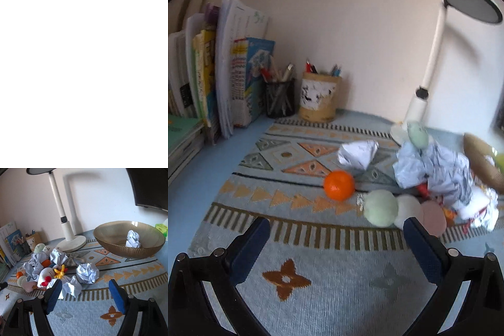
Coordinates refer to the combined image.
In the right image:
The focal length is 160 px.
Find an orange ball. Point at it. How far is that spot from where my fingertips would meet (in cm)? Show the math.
Where the fingertips would meet: at (335, 213), depth: about 13.1 cm
Orange ball: at (339, 184), depth: about 18.6 cm
Ahead = object depth - fingertip depth = 18.6 - 13.1 = 5.5 cm
Right of the fingertips: about 0.5 cm
Down from the fingertips: about -2.0 cm
Distance = sqrt(ahead^2 + right^2 + down^2) = sqrt(5.5^2 + 0.5^2 + (-2.0)^2) = 5.9 cm
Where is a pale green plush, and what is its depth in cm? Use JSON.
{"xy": [380, 208], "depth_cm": 16.6}
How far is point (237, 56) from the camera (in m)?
0.206
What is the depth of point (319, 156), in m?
0.266
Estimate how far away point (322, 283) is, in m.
0.118
